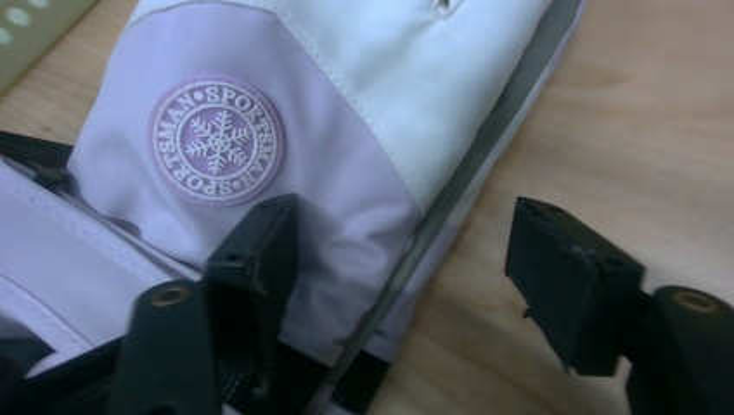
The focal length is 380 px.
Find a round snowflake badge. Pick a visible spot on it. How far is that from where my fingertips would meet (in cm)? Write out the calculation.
Where the fingertips would meet: pixel (396, 229), depth ≈ 11.2 cm
Round snowflake badge: pixel (215, 123), depth ≈ 9.3 cm
Forward = object depth − fingertip depth = 9.3 − 11.2 = -1.9 cm
Right of the fingertips ≈ -4.6 cm
Down from the fingertips ≈ -2.7 cm
Straight-line distance = √(forward² + right² + down²) = √((-1.9)² + (-4.6)² + (-2.7)²) = 5.7 cm
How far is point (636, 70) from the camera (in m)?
0.135
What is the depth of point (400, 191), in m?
0.096
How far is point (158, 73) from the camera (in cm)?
9.2
